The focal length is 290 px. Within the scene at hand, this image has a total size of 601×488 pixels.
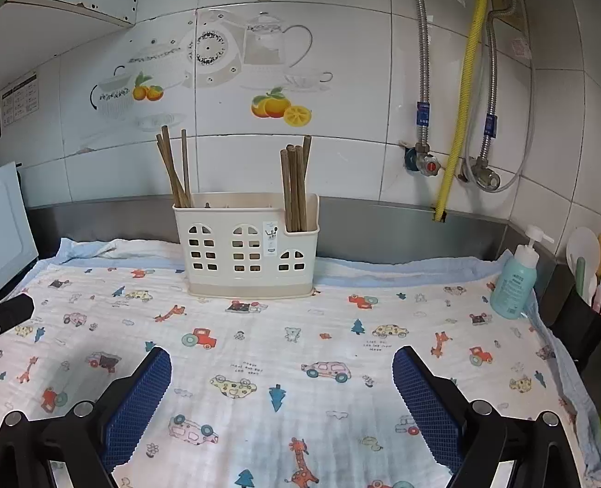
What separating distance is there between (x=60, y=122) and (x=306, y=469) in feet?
2.412

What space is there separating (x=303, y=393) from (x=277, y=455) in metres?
0.078

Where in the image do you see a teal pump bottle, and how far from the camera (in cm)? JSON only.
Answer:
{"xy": [517, 280], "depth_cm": 37.0}

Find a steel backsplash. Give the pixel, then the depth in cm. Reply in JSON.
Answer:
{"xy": [396, 229], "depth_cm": 50.7}

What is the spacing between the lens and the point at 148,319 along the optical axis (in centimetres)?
34.6

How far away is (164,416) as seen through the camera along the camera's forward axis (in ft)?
0.728

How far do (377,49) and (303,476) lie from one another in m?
0.581

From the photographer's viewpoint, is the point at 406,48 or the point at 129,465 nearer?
the point at 129,465

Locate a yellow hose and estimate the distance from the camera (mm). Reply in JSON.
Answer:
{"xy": [463, 95], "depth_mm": 372}

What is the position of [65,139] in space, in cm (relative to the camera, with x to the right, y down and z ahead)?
(-49.5, -24.3, 42.8)

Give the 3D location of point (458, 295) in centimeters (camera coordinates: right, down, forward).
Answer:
(28.0, 8.4, 44.0)

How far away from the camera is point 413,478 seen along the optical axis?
176mm

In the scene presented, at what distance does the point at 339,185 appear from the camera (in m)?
0.499

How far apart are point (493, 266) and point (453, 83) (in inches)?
14.31

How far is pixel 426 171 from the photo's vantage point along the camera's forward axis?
410 millimetres

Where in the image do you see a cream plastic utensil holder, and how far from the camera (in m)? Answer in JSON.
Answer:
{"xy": [248, 246], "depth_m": 0.372}

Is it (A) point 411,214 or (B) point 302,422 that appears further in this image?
(A) point 411,214

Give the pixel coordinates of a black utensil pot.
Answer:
(581, 322)

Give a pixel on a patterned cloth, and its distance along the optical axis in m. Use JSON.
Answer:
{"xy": [281, 373], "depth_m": 0.291}

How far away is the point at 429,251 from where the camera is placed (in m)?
0.525

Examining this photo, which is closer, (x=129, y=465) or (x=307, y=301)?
(x=129, y=465)

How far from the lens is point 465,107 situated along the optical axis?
384 mm

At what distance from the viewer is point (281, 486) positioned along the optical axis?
0.571ft
